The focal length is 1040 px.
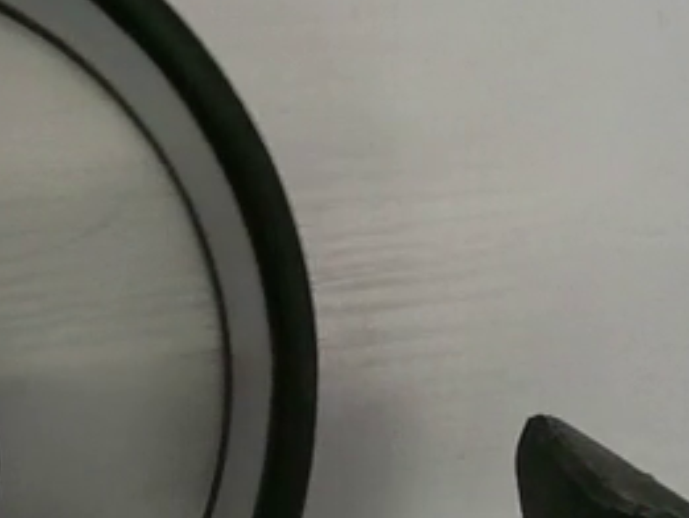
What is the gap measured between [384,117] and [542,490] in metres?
0.081

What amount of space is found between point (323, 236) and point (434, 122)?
3.0 cm

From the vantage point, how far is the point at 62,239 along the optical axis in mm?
182

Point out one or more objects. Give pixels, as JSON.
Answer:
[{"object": "headband", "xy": [244, 286]}]

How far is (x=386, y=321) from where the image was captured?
19.2 cm

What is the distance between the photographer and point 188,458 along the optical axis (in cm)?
18.4

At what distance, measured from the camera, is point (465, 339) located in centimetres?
19.5

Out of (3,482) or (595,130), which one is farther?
(595,130)

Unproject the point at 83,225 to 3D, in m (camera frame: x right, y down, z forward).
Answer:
(-0.047, -0.006, 0.183)

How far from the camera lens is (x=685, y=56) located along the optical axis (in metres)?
0.206

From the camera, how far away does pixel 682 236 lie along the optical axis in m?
0.204

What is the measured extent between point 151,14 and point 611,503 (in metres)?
0.096

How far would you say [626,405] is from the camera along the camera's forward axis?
0.657ft

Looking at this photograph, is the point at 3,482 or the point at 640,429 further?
the point at 640,429

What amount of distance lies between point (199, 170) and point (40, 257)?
0.032m

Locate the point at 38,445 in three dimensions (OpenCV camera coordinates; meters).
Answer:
(-0.054, 0.033, 0.179)

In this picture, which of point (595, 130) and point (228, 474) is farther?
point (595, 130)

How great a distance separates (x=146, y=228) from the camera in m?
0.185
